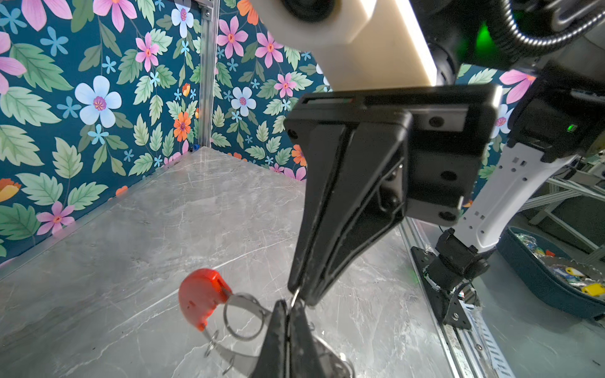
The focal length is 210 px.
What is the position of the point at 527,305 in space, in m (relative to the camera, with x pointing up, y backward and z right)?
(-0.271, -0.541, 0.609)

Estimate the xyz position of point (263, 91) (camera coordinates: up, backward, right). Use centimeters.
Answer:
(30.5, -69.2, -8.7)

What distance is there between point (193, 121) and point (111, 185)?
326 millimetres

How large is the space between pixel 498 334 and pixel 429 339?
186 mm

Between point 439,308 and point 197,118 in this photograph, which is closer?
point 439,308

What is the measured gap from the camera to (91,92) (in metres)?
0.383

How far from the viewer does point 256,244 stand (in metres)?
0.467

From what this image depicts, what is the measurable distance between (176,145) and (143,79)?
8.25 inches

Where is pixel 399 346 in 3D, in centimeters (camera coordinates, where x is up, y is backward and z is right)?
(-25.7, -37.4, 19.5)

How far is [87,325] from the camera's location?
0.283 m

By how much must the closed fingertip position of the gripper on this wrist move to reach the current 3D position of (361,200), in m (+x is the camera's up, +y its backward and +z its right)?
(0.047, -0.001, 0.033)

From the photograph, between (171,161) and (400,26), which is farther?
(171,161)

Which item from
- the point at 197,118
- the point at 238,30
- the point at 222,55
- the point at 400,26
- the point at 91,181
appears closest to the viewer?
the point at 400,26

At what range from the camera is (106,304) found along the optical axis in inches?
12.11

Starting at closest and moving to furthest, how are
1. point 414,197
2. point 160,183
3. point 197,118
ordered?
point 414,197
point 160,183
point 197,118

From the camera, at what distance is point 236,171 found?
67.4 centimetres

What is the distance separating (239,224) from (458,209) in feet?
1.477

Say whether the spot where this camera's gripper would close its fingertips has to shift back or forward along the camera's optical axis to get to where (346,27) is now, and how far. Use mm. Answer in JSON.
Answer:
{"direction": "back", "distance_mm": 22}

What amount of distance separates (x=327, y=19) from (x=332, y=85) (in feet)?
0.154

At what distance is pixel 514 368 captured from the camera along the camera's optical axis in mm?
398

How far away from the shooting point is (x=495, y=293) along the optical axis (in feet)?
1.773

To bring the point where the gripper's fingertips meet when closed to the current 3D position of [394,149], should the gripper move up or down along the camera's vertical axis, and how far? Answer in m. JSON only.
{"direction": "up", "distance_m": 0.067}

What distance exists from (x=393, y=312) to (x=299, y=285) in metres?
0.431

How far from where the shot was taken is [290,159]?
78.7cm

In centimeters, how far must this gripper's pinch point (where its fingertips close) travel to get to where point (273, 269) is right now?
35.0

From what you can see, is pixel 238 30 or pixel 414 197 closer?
pixel 414 197

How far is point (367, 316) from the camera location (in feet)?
1.324
